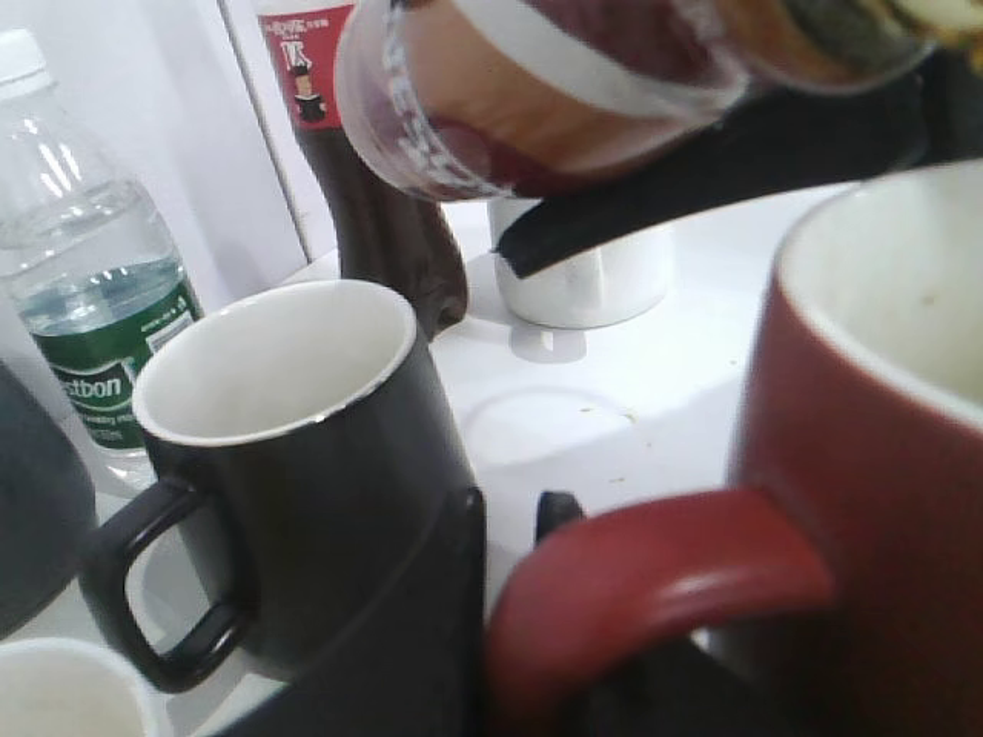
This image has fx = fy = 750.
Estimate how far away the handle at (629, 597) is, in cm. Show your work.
Real size ≈ 3.2 cm
Edges: (485, 663), (790, 524)
Size in pixels = sqrt((790 - 485)^2 + (663 - 524)^2) = 335 px
Distance from the camera = focal length * real size / size in pixels = 750 * 3.2 / 335 = 7.2 cm
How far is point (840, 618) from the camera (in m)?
0.071
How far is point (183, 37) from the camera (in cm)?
32.6
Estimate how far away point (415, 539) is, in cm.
19.7
